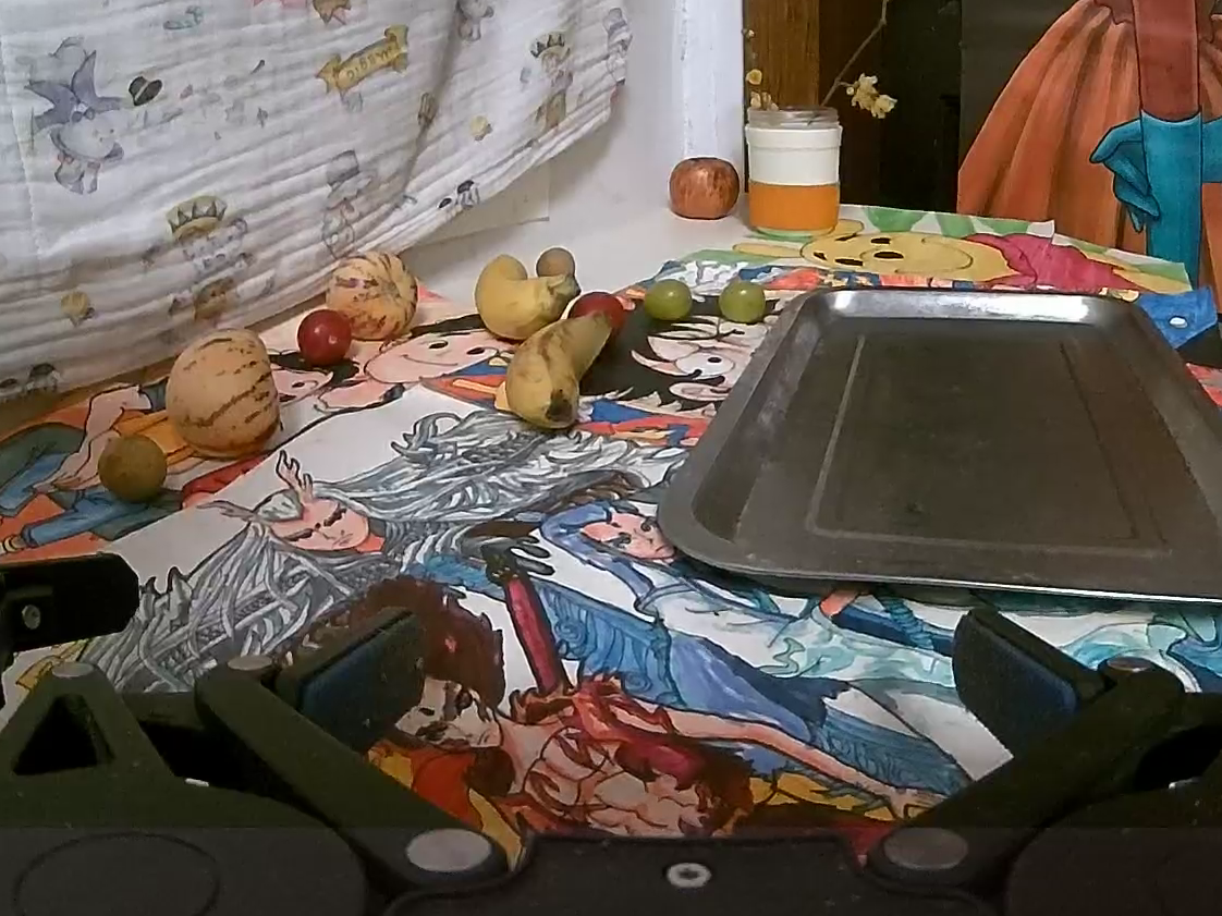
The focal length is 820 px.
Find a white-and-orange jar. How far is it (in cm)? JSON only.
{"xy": [792, 171], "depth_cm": 65.2}
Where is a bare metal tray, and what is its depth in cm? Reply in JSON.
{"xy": [986, 432], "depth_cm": 31.4}
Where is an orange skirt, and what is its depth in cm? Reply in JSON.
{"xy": [1214, 51], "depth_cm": 68.4}
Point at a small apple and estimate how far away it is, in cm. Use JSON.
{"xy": [705, 187], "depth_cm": 72.7}
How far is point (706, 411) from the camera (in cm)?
34.7
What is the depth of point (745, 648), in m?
0.204
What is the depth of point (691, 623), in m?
0.212
